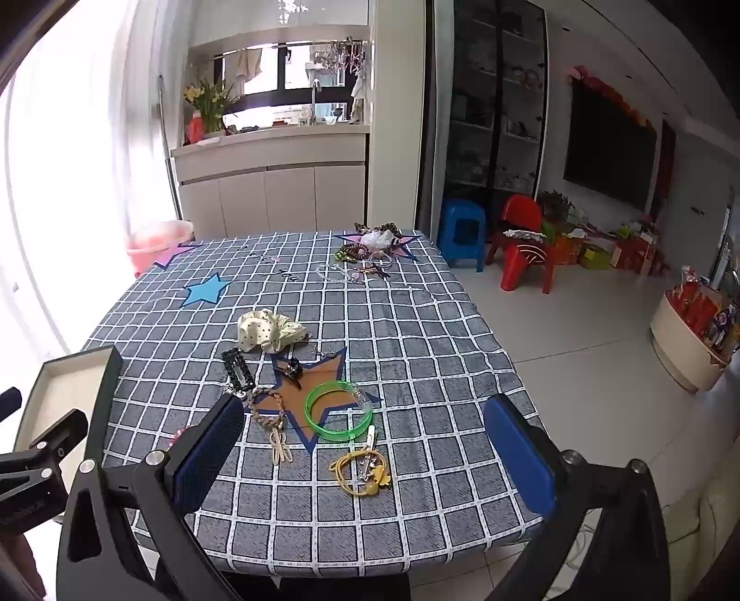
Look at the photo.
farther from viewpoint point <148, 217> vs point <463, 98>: point <463, 98>
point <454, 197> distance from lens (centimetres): 176
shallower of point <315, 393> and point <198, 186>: point <315, 393>
